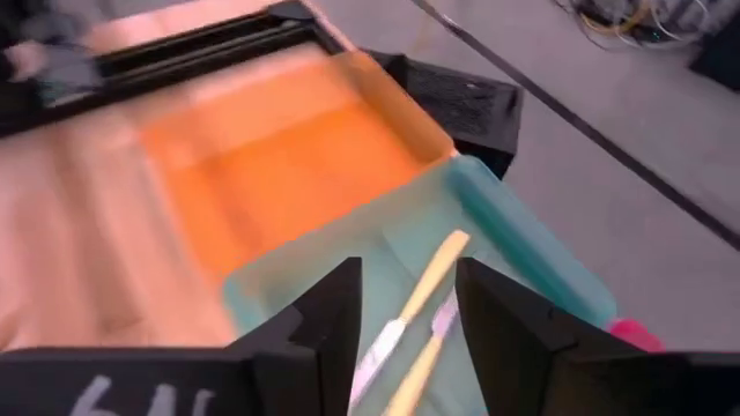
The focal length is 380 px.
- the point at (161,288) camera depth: 33.7 centimeters
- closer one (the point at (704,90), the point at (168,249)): the point at (168,249)
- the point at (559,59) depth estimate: 197.3 centimeters
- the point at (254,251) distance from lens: 36.2 centimeters
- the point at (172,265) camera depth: 34.9 centimeters
